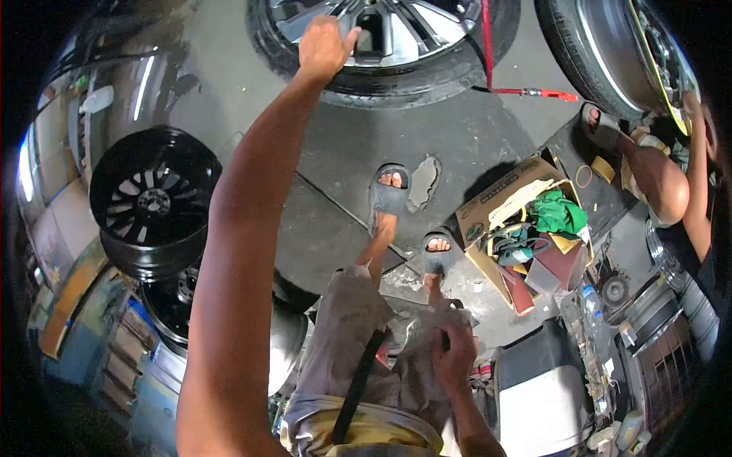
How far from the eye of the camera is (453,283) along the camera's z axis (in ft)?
3.061

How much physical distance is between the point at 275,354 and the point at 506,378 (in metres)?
1.280

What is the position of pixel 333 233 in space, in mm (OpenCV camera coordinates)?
(-146, -17, 862)

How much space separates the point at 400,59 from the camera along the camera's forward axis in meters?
0.343

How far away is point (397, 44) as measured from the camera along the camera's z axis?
1.065ft

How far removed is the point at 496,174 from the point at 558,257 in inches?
12.48

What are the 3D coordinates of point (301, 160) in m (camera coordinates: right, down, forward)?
(-0.224, -0.246, 0.692)

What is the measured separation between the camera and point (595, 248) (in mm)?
719

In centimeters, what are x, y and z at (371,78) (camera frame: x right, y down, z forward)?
(-0.2, -30.9, 37.8)

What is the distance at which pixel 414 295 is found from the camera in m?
1.014

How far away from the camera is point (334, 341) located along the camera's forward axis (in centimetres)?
36.0

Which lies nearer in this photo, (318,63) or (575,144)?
(318,63)

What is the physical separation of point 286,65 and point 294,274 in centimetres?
87.4

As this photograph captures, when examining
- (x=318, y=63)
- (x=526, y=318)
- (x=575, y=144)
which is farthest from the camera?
(x=526, y=318)

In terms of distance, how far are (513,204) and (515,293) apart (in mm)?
329

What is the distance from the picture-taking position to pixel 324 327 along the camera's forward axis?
1.222 feet

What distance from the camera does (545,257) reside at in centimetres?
53.5

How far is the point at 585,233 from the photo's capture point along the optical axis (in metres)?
0.443

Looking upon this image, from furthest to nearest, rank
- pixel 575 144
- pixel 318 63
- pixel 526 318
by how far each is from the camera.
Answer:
pixel 526 318, pixel 575 144, pixel 318 63

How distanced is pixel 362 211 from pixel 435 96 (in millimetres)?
449

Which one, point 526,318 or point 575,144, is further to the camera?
point 526,318

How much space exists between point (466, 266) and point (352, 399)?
685mm

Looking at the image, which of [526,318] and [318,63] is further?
[526,318]
